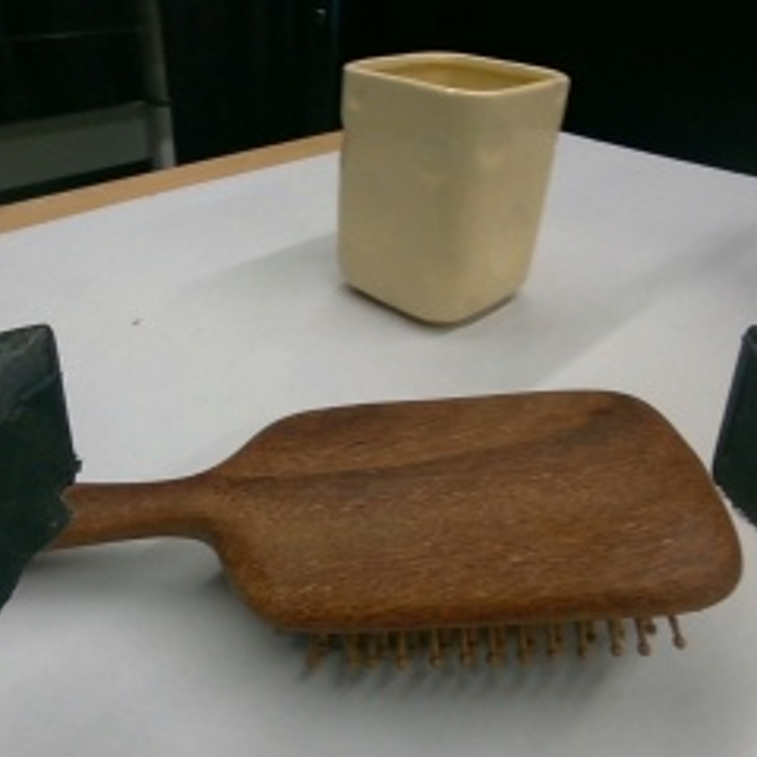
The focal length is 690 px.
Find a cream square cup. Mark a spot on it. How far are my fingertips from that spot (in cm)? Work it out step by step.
Where the fingertips would meet: at (408, 391), depth ≈ 11.2 cm
Cream square cup: at (452, 115), depth ≈ 27.5 cm
Forward = object depth - fingertip depth = 27.5 - 11.2 = 16.3 cm
Right of the fingertips ≈ 3.2 cm
Down from the fingertips ≈ -10.8 cm
Total distance = √(forward² + right² + down²) = √(16.3² + 3.2² + (-10.8)²) = 19.8 cm
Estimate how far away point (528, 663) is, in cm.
18.7
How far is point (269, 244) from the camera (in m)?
0.415
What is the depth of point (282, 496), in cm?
18.1
